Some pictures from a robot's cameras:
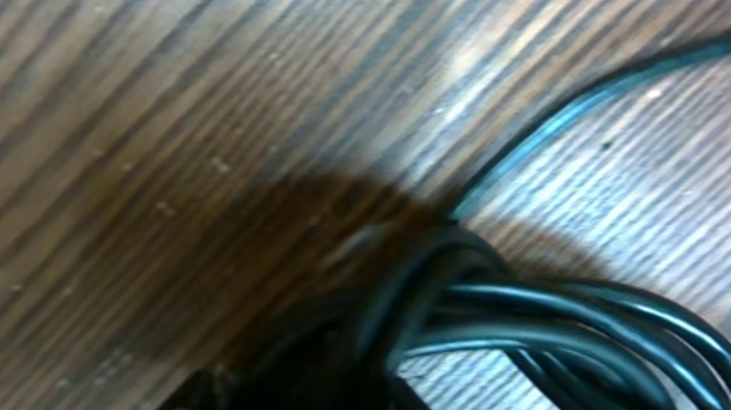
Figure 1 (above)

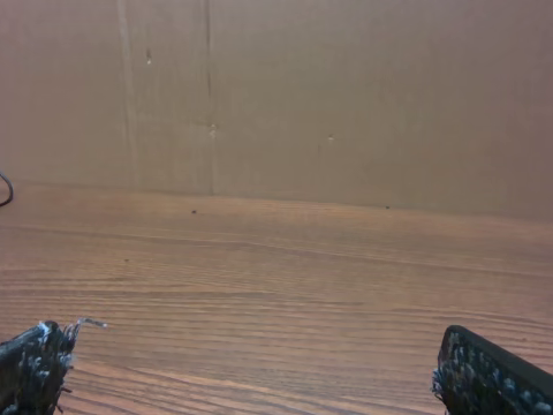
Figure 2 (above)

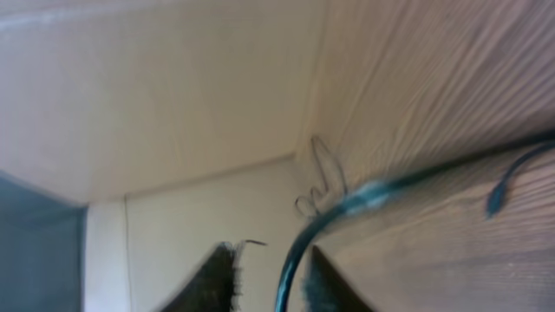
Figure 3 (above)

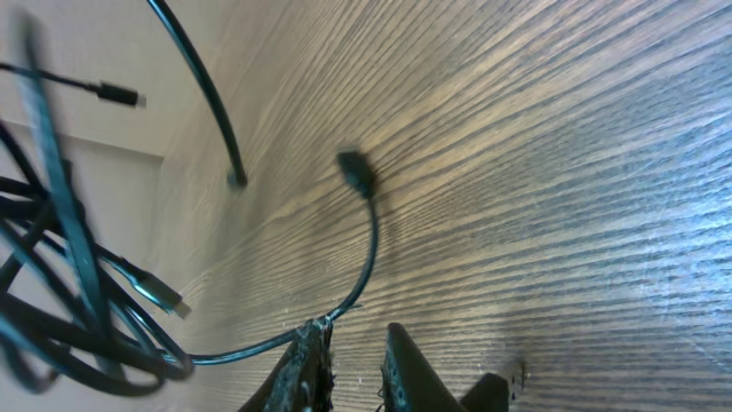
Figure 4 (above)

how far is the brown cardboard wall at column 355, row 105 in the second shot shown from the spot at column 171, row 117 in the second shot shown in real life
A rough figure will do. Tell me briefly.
Close to 298 mm.
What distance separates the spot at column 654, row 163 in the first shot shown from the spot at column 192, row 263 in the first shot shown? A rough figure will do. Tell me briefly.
roughly 89 mm
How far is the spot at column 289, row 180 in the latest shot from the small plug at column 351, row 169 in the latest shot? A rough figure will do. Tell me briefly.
Straight line: 98 mm.
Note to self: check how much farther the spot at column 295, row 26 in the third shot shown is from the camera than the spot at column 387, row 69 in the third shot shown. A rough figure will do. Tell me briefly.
126 mm behind.
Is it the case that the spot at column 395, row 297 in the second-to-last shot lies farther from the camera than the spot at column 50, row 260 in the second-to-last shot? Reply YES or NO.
NO.
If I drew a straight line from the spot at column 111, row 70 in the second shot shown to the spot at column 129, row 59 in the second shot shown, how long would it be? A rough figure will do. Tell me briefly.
It's about 39 mm.
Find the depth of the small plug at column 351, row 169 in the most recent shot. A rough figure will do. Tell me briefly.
Depth: 225 mm.
